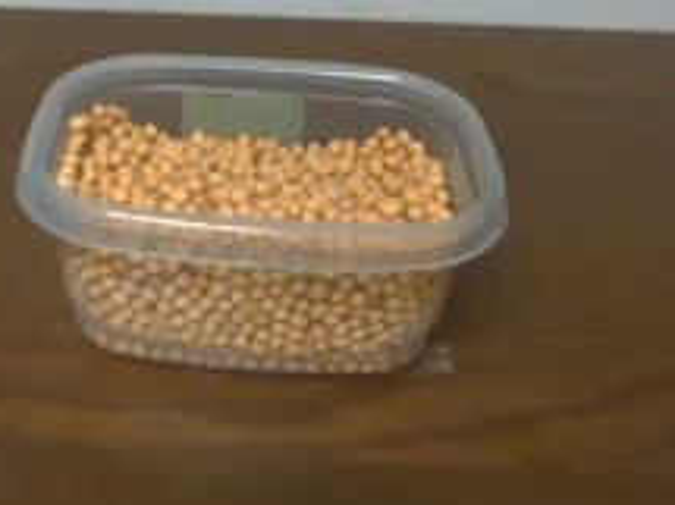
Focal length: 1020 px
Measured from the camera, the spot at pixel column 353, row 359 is 13.9 in away.
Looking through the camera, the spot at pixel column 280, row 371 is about 14.1 in away.
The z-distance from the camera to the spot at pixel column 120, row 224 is 11.8 in.
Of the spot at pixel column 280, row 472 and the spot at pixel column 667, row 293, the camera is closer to the spot at pixel column 280, row 472.
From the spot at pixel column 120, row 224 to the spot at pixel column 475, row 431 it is 5.3 in.
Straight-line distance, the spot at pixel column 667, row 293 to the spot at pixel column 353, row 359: 5.6 in.
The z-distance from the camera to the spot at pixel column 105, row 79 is 14.7 in.
